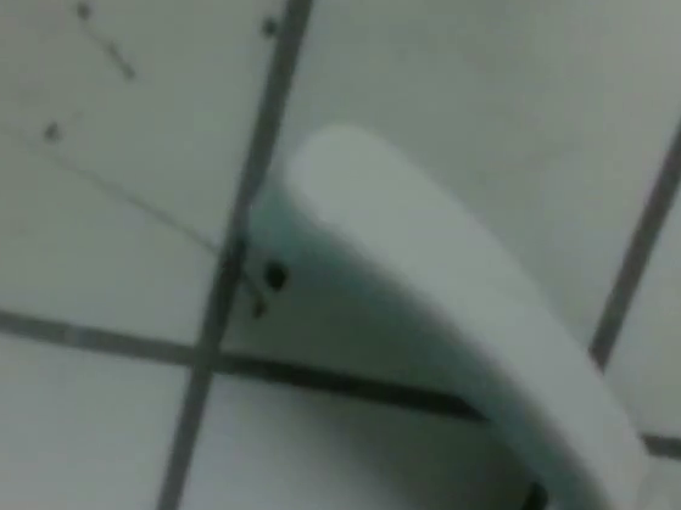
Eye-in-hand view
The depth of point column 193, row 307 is 10.7cm.
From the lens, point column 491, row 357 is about 10.7cm away.
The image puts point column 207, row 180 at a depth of 10.4cm.
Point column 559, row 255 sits 11.1cm from the camera.
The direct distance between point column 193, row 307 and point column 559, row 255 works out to 3.6cm.
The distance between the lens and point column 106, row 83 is 10.0cm.
